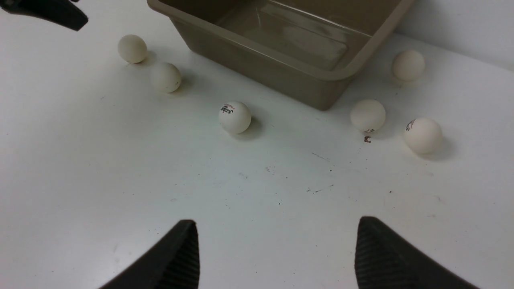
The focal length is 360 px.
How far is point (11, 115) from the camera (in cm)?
49.7
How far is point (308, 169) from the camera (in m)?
0.422
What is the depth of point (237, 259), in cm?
36.6
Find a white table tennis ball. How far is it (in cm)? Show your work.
Pixel: (234, 115)
Edges: (231, 102), (239, 133)
Size in the image = sqrt((239 - 231)**2 + (133 - 102)**2) = 32 px
True size ~ 3.8 cm
Distance = focal length * true size / size in the image = 360 * 3.8 / 32 = 42.8 cm
